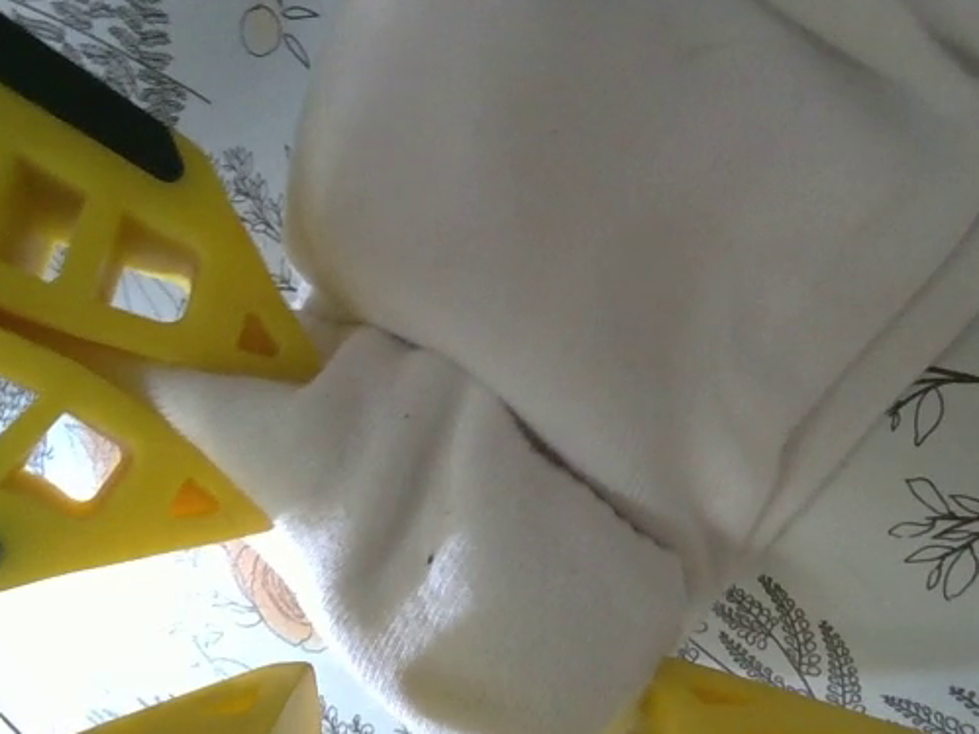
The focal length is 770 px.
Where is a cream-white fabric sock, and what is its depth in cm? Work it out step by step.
Location: (646, 203)
Opposite edges: (327, 41), (837, 466)
Apparent size = √((837 − 327)² + (466 − 41)²) = 664 px
True size ≈ 8.5 cm
Distance from the camera = focal length × true size / apparent size = 770 × 8.5 / 664 = 9.9 cm
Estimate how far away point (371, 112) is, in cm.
9.8
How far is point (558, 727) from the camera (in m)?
0.083
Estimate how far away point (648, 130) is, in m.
0.092
